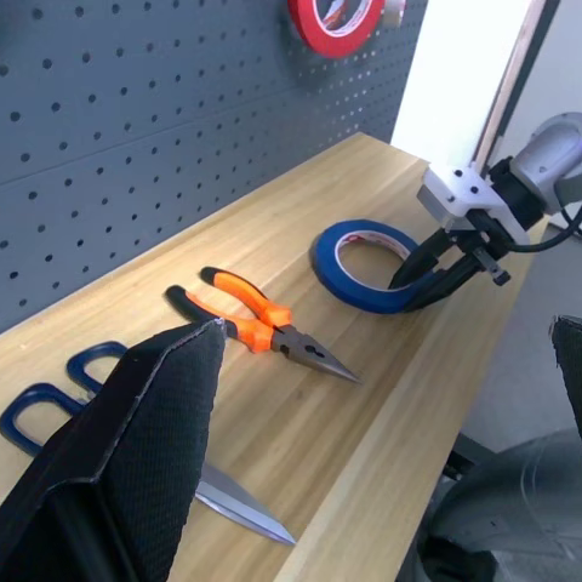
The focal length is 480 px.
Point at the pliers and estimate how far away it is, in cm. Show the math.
Position in the image: (268, 332)
Opposite edges: (254, 351), (279, 305)
Span in the image = sqrt((279 - 254)**2 + (351 - 305)**2) = 52 px
Physical span ~ 4.1 cm
Depth = focal length * physical span / span in the image = 480 * 4.1 / 52 = 37.8 cm
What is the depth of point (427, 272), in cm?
43.3
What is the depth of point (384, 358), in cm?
37.8
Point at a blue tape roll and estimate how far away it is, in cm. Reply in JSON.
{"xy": [352, 291], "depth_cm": 41.4}
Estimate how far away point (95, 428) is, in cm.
6.2
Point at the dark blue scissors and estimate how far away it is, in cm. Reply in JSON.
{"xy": [43, 393], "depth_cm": 29.6}
